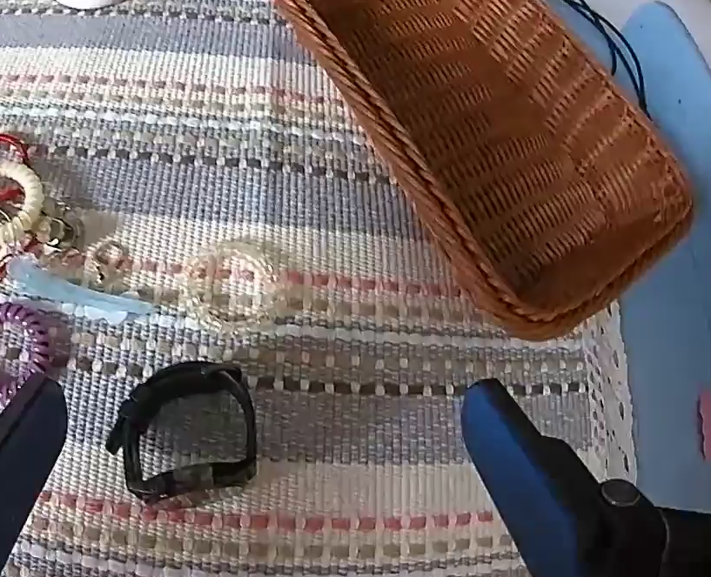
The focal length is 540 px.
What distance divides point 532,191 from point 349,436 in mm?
191

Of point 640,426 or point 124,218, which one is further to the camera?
point 640,426

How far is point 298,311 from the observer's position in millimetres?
277

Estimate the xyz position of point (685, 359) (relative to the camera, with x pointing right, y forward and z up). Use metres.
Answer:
(0.248, 0.343, -0.058)

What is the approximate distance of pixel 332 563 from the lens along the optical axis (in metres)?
0.235

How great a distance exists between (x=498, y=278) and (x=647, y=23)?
37.8cm

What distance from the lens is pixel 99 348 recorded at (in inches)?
9.60

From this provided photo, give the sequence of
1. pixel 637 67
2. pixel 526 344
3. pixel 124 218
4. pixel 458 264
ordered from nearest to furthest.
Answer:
pixel 458 264 → pixel 124 218 → pixel 526 344 → pixel 637 67

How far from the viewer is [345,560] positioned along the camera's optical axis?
0.777ft

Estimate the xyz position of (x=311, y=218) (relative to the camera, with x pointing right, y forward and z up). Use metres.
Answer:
(-0.024, 0.300, 0.040)

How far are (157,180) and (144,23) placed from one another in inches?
5.39

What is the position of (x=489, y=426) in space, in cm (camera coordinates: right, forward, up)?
(2.7, 10.3, -2.8)

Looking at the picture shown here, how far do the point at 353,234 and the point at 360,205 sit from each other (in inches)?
0.79

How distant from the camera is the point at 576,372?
1.011 ft

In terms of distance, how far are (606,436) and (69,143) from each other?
37.3 centimetres

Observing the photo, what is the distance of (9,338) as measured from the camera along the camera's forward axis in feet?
0.757

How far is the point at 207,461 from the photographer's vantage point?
0.784 feet

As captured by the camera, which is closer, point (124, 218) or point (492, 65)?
point (124, 218)

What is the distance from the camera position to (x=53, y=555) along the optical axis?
0.200 metres

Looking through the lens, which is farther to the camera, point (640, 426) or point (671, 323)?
point (671, 323)

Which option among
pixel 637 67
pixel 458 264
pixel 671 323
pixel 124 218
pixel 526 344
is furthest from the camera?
pixel 637 67

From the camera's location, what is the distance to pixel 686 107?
1.267 feet

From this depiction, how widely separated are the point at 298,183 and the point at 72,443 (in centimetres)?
18.9
